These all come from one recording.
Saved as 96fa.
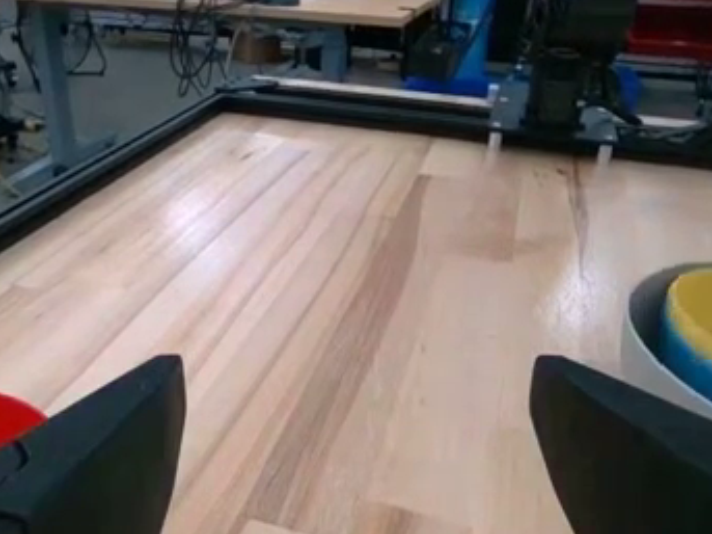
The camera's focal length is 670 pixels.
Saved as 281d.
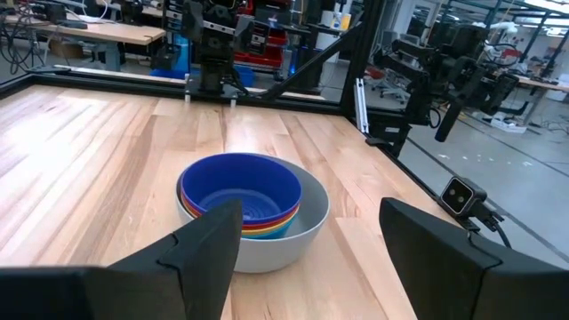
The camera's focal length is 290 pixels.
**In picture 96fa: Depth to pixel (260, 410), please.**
32.4 centimetres

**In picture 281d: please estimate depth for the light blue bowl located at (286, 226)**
27.7 centimetres

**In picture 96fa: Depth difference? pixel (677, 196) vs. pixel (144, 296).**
20.9 centimetres

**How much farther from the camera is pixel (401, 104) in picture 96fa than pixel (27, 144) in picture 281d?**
38.5 centimetres

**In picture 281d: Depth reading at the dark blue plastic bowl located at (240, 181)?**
34.0 centimetres

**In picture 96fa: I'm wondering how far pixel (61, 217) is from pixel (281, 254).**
17.9 centimetres

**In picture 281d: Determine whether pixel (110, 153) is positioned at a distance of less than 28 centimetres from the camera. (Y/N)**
N

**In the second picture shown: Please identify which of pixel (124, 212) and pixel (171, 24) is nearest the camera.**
pixel (124, 212)

